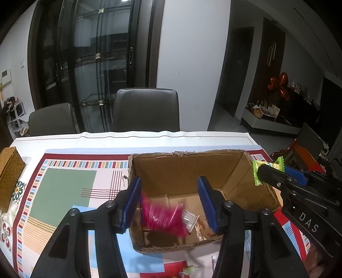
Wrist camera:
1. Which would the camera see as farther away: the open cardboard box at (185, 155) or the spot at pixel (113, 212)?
The open cardboard box at (185, 155)
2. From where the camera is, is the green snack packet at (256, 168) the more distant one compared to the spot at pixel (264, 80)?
No
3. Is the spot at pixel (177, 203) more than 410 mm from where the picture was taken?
No
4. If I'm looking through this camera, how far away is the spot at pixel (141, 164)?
21.8 cm
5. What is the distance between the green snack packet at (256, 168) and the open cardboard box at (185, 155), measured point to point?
12.1 cm
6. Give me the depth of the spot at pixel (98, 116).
130.6 cm
